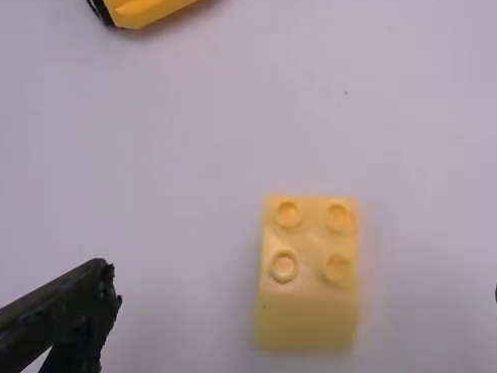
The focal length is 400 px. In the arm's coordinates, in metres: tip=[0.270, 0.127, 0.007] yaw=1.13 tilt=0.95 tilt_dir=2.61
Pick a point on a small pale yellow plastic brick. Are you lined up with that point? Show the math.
Small pale yellow plastic brick: pixel (311, 271)
Going straight down, the gripper lands at: (296, 293)
Error right in the image ≈ 0.005 m
Error up in the image ≈ 0.006 m
Image right, in the arm's axes = (cos(yaw), sin(yaw)) = (cos(1.13), sin(1.13)) = (0.427, 0.904)
Image up, in the arm's axes = (-sin(yaw), cos(yaw)) = (-0.904, 0.427)
Move = error right × image right + error up × image up = 0.005 × (0.427, 0.904) + 0.006 × (-0.904, 0.427) = (-0.003, 0.007) m
Goal = tip + move = (0.270, 0.127) + (-0.003, 0.007) = (0.267, 0.134) m
Length of the move = √((-0.003)² + 0.007²) = 0.008 m
Lined up (within 0.02 m)? 0.008 < 0.02, so yes
